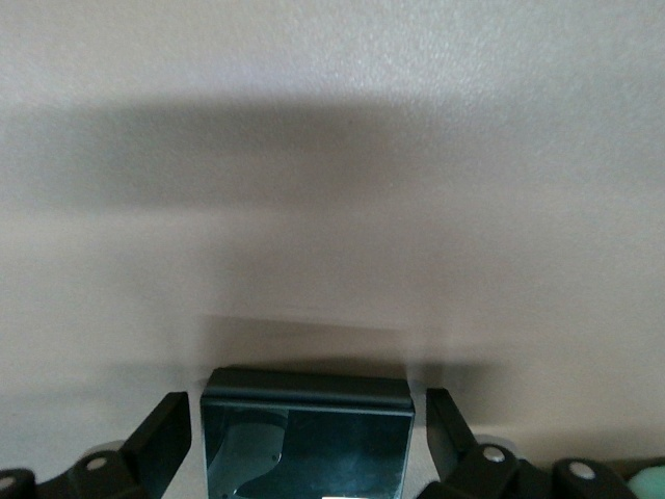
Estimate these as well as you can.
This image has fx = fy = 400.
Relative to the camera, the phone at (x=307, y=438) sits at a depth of 137 millimeters.
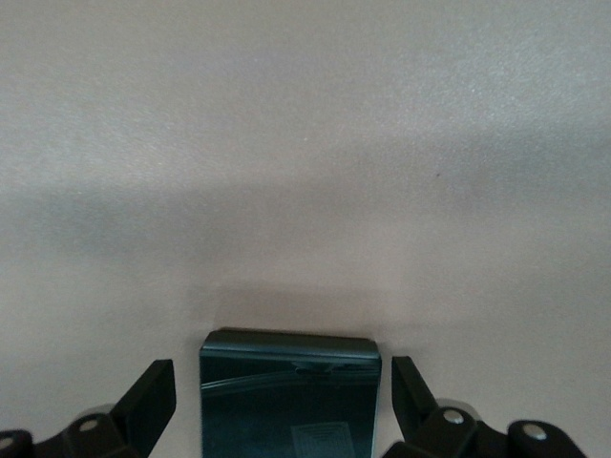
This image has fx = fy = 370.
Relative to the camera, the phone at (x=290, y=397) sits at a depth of 145 millimeters.
